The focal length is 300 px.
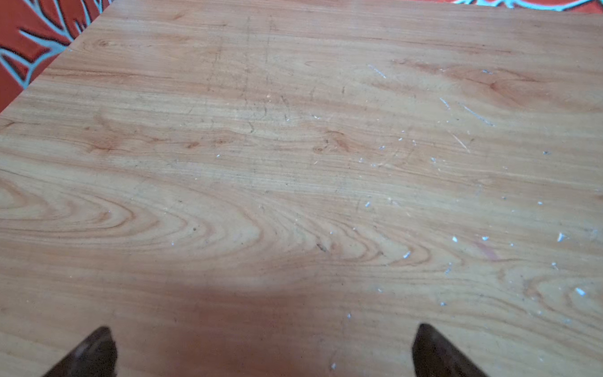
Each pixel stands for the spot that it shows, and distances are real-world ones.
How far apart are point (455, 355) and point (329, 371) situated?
8.4 centimetres

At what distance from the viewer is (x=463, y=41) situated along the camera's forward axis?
0.338m

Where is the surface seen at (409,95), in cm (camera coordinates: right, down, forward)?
(9.3, -7.9, 28.0)

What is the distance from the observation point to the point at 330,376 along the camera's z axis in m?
0.154

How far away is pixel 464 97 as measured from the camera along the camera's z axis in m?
0.283

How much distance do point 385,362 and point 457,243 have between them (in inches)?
3.27

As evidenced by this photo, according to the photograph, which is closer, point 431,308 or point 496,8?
point 431,308

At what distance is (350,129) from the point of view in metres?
0.250

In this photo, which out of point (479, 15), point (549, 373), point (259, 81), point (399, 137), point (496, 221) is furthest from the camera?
point (479, 15)

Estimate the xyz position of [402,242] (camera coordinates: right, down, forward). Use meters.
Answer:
(0.060, 0.030, 0.198)

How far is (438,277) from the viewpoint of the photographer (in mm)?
188

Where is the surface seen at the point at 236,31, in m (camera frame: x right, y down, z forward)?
(-0.074, -0.167, 0.325)

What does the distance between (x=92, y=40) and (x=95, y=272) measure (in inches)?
10.25

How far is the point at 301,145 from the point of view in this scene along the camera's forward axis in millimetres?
236

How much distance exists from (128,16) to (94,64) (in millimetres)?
95

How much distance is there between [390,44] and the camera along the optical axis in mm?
327

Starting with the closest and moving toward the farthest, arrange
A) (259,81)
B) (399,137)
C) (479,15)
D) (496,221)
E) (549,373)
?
(549,373) < (496,221) < (399,137) < (259,81) < (479,15)

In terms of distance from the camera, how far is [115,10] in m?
0.333

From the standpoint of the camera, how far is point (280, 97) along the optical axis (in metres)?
0.265

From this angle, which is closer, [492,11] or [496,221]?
[496,221]

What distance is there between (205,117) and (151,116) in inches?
1.85

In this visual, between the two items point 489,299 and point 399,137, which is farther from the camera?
point 399,137

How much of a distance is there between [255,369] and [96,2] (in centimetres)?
47.6
